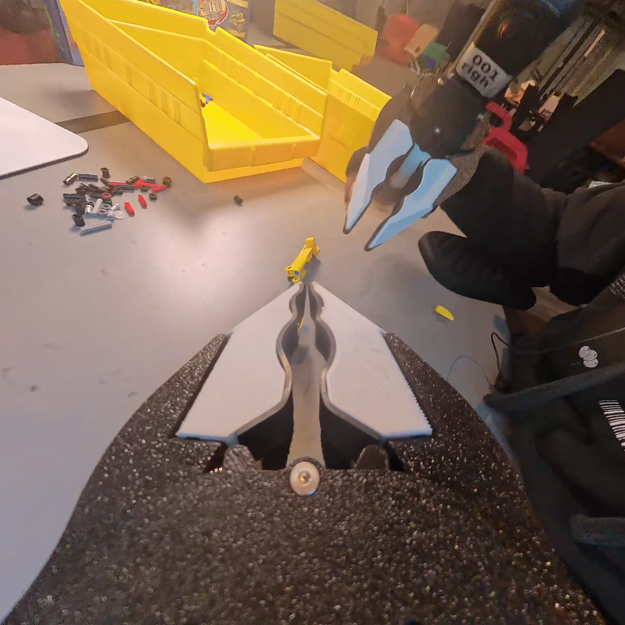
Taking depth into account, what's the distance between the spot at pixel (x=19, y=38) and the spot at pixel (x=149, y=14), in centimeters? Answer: Straight line: 197 cm.
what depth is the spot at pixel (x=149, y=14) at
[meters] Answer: The camera is 0.38 m from the spot at pixel (x=149, y=14).
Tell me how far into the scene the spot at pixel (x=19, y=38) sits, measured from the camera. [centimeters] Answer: I'd say 140 cm.
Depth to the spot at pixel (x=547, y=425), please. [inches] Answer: Estimated at 8 in.
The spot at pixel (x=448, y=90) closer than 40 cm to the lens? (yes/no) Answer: yes
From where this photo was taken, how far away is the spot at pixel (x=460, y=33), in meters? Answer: The camera is 2.71 m from the spot at pixel (x=460, y=33).
